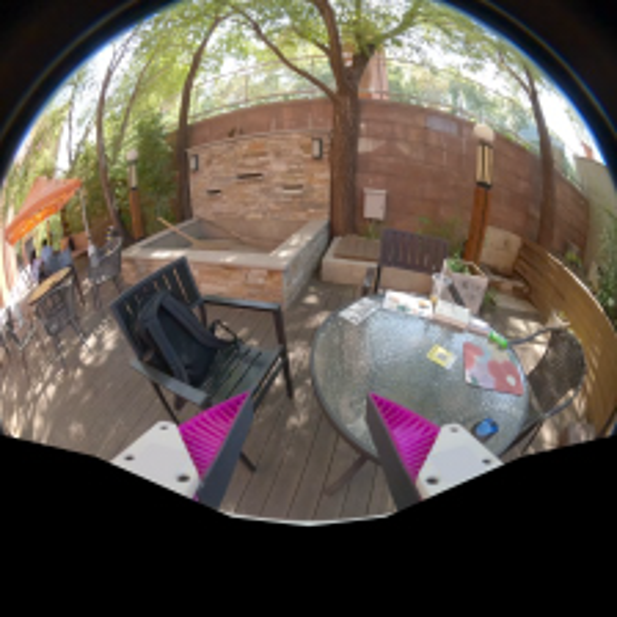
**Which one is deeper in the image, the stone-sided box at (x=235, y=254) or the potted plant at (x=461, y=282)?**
the stone-sided box

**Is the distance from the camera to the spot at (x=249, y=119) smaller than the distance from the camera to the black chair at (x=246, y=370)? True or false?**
false

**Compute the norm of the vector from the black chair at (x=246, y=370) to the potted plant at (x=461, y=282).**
6.1 feet

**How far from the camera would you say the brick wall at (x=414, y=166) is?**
9.3 feet

